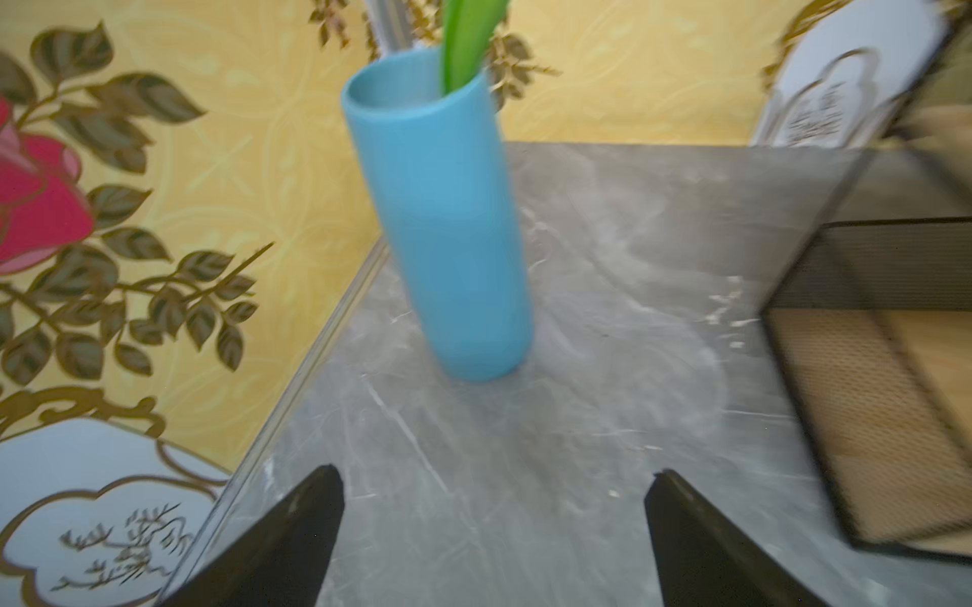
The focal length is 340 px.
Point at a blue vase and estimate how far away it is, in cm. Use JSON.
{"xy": [427, 137], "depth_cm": 16.1}
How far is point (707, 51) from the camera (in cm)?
39.1
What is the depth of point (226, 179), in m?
0.305
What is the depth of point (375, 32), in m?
0.422
